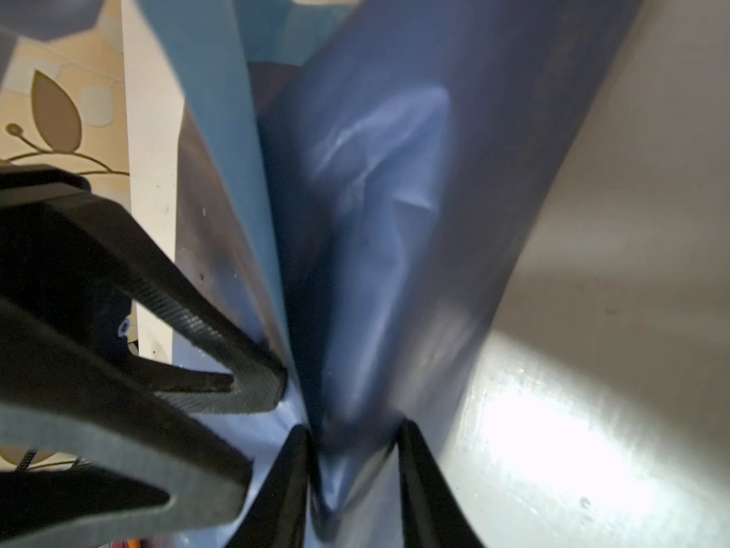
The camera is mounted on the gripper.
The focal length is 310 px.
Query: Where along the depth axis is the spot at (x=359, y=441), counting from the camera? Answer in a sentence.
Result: The spot at (x=359, y=441) is at a depth of 0.085 m.
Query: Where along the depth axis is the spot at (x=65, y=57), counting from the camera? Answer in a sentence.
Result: The spot at (x=65, y=57) is at a depth of 0.466 m.
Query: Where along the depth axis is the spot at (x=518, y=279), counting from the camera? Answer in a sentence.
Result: The spot at (x=518, y=279) is at a depth of 0.115 m.
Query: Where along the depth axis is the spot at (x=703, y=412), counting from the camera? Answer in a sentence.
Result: The spot at (x=703, y=412) is at a depth of 0.090 m.
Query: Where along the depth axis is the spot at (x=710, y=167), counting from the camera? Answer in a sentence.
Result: The spot at (x=710, y=167) is at a depth of 0.083 m.
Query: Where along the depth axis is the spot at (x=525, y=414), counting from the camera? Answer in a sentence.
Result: The spot at (x=525, y=414) is at a depth of 0.119 m.
